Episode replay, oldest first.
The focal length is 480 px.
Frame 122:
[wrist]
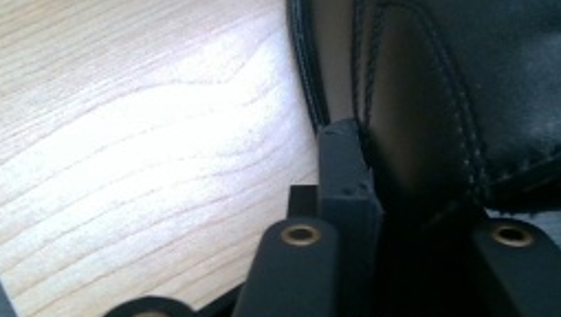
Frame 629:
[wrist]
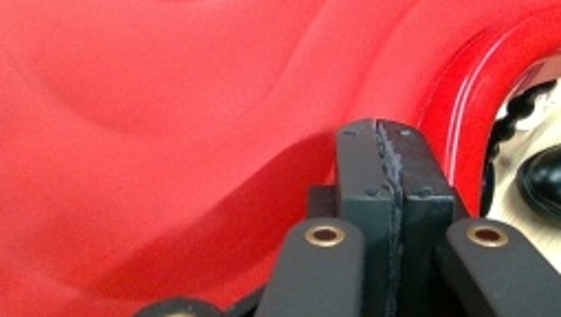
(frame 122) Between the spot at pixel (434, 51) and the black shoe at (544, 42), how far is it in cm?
1.7 cm
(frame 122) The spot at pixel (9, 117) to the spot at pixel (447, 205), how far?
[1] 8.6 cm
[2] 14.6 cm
[2]
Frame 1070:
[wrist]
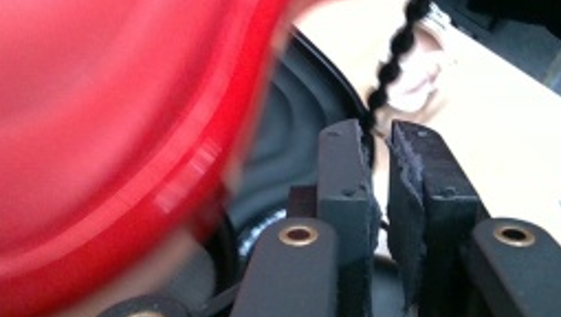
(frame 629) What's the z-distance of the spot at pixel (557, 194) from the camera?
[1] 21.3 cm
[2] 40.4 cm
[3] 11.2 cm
[2]
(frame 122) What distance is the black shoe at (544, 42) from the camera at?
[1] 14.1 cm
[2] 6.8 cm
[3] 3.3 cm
[2]
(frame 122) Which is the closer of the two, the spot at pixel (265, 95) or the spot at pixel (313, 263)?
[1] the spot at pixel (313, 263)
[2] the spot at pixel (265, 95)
[1]
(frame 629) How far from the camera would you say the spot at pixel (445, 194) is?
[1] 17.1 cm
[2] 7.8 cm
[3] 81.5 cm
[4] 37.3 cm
[2]
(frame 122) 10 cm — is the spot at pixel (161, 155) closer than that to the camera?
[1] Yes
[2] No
[2]
